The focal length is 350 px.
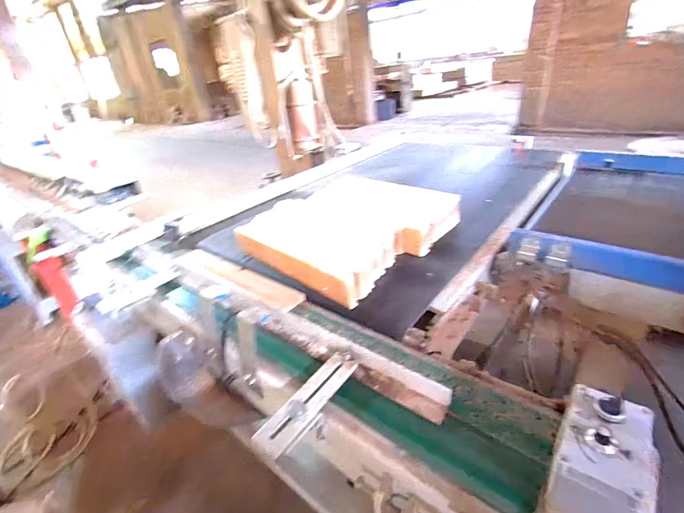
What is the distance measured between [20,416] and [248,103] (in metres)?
2.041

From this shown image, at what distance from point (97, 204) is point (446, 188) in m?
1.638

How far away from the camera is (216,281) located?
0.913 metres

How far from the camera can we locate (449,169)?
1.543 metres

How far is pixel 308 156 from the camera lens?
2.267 metres

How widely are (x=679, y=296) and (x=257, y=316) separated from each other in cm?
82.9

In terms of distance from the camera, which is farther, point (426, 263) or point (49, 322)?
point (49, 322)

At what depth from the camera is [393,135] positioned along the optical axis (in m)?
2.184

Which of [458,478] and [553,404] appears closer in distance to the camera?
[458,478]

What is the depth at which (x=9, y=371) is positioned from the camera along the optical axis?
1810 millimetres

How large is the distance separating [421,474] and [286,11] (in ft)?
7.036

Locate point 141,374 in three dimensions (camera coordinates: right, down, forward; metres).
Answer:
(-0.741, 0.438, 1.285)

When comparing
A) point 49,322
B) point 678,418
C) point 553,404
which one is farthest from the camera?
point 49,322

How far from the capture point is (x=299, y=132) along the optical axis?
218.2 cm

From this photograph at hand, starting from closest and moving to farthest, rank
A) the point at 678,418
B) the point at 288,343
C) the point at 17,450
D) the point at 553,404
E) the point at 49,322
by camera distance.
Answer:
the point at 553,404
the point at 288,343
the point at 678,418
the point at 17,450
the point at 49,322

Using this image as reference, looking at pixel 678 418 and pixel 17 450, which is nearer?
pixel 678 418

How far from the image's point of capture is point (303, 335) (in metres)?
0.711

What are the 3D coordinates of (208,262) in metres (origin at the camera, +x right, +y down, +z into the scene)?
(-0.388, 0.016, 1.007)

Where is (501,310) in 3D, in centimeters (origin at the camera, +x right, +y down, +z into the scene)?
(76.7, 26.0, 167.1)

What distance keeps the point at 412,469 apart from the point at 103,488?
139.0 cm

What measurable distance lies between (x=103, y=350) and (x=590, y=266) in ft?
4.780

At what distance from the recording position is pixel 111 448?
1354mm

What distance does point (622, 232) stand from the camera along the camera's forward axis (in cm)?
133.0
